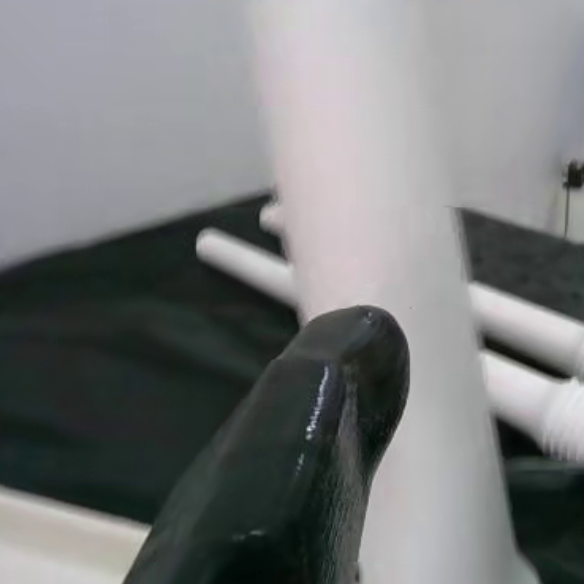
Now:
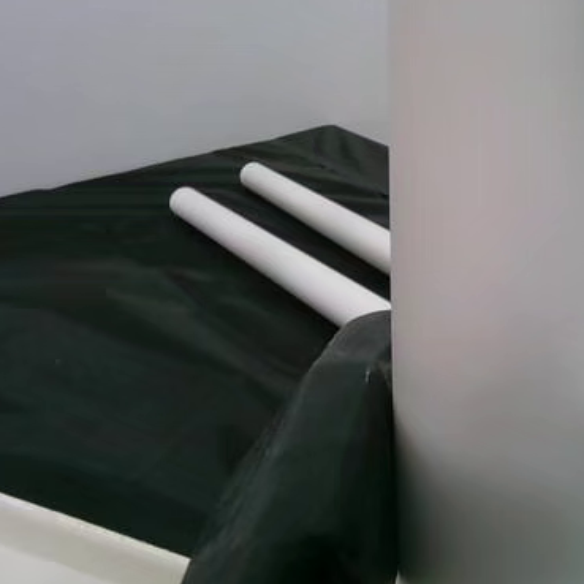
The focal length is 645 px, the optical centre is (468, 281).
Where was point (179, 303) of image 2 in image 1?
[212, 336]
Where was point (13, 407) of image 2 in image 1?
[66, 437]
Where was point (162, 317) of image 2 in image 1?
[197, 349]
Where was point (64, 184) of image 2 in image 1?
[93, 240]
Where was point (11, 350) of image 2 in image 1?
[59, 387]
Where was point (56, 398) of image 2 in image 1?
[105, 426]
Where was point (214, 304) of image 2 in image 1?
[245, 335]
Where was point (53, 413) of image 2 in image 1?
[103, 440]
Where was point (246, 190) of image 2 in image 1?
[266, 233]
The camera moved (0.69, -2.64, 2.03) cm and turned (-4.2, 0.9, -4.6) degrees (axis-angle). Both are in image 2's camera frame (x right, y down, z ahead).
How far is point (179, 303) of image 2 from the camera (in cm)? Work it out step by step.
In image 1: (212, 336)
Lens distortion: small
Without the rotation = (212, 336) rotated by (4.2, -0.9, 4.6) degrees = (199, 268)
Parallax in y = 268 − 303 = -35 px
Pixels from centre = 268 − 281 = -13 px
Depth = (focal length × move down − pixels from centre × move ahead) / parallax = (645 × (-2.64) − (-13) × 2.03) / (-35) = (-1702.8 − (-26.39)) / (-35) = -1676.41 / (-35) = 47.9 cm
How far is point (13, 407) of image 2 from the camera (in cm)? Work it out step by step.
In image 1: (66, 437)
Lens distortion: too large to triangulate
Depth ≈ 36.3 cm
